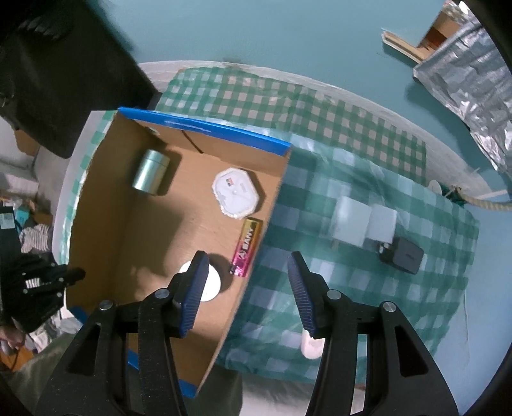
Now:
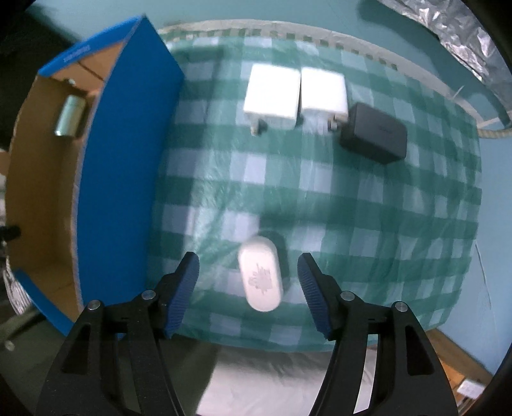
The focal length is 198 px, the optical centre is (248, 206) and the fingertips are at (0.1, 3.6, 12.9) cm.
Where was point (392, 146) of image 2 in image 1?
[411, 267]
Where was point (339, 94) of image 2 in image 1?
[390, 228]
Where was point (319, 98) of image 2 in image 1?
[378, 230]
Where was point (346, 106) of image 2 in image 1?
[392, 237]
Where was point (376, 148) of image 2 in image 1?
[401, 267]
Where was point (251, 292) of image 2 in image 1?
[308, 348]
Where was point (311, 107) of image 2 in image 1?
[372, 238]
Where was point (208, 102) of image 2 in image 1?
[300, 212]
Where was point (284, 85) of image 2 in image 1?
[361, 218]
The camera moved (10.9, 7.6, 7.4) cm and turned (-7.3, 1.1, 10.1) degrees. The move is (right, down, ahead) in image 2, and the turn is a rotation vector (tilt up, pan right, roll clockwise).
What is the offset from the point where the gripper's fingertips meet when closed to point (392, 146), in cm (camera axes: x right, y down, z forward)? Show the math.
In image 1: (411, 267)
Lens distortion: too large to triangulate
Estimated depth ≈ 14.3 cm
Right of the camera ≈ 13.6 cm
Down from the camera ≈ -5.7 cm
Offset = (right, down, depth) - fingertips = (13.6, -5.7, 14.3) - (0.1, 3.6, 12.9) = (13.5, -9.3, 1.4) cm
Would closing now pinch that exact spot? no
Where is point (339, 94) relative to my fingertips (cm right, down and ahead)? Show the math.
In image 1: (390, 228)
Lens distortion: too large to triangulate
Estimated depth ≈ 15.7 cm
Right of the camera ≈ 9.0 cm
Down from the camera ≈ -11.1 cm
Offset = (right, down, depth) - fingertips = (9.0, -11.1, 15.7) - (0.1, 3.6, 12.9) = (8.9, -14.7, 2.8) cm
Would closing now pinch that exact spot? no
